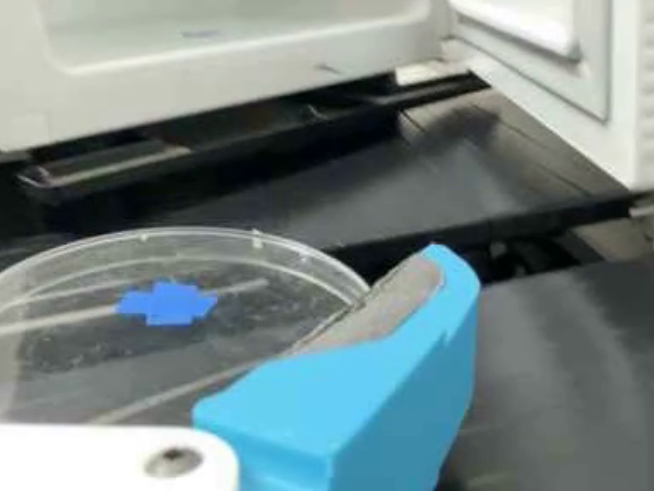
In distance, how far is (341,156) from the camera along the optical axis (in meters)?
0.45

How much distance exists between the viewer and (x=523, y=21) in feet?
1.13

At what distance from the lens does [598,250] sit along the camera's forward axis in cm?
37.3

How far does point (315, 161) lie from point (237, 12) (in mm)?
285

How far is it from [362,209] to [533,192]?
0.09 m

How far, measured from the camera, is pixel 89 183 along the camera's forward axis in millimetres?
371

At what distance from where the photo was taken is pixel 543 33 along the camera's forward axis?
304 millimetres

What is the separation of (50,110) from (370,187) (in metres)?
0.16

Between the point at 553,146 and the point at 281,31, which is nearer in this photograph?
the point at 553,146

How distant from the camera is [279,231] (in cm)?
35.2

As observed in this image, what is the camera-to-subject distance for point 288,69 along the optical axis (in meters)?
0.47

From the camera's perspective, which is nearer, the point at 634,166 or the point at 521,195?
the point at 634,166

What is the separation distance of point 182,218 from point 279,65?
0.432 ft

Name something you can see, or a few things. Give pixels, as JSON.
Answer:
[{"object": "lid", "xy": [67, 353]}]

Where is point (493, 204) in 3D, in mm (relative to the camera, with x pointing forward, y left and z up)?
(348, -79, 19)

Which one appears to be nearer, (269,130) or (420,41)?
(269,130)

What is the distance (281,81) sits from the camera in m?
0.47

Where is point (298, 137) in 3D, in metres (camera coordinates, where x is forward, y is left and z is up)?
(0.435, 0.016, 0.063)
